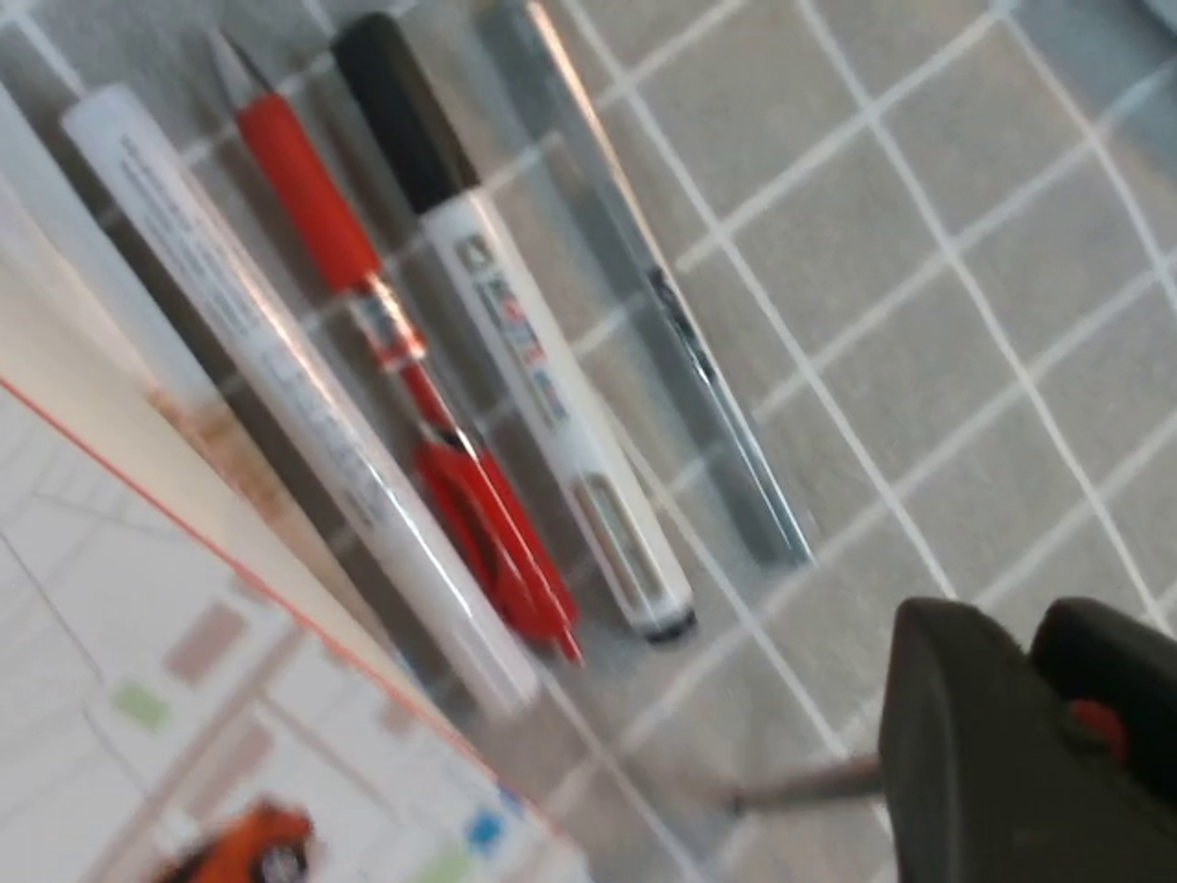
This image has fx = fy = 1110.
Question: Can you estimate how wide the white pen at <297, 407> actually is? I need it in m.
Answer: I'd put it at 0.014 m.

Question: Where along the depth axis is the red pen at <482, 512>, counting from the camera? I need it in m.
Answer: That's 0.240 m.

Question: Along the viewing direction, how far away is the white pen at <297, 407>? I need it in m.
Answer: I'd estimate 0.224 m.

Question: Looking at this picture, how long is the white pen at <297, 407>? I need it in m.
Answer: Approximately 0.151 m.

